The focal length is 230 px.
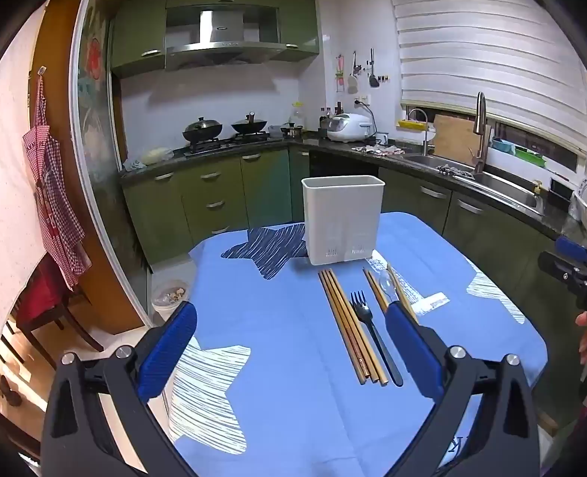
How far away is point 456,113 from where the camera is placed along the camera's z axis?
1.03m

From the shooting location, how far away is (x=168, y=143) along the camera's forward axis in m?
1.67

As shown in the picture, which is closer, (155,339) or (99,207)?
(155,339)

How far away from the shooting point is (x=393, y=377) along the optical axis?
23.1 cm

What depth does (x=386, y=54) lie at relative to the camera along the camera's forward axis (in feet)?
3.87

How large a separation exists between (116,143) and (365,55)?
6.585 ft

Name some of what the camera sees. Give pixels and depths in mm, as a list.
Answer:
- table (293, 425): 191 mm

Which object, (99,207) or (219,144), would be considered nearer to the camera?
(99,207)

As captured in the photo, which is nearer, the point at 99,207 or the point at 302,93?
the point at 99,207

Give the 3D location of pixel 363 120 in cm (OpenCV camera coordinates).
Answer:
(50.3, -84.8, 144.2)

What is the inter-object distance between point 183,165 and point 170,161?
0.12 m

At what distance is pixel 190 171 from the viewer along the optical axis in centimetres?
141.0

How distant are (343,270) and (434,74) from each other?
1546 millimetres

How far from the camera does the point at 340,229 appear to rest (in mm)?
410

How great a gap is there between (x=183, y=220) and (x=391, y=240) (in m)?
1.46

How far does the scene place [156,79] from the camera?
52.99 inches

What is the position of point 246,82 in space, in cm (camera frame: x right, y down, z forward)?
(-43.8, -147.1, 177.4)

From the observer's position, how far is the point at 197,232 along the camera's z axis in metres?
1.64
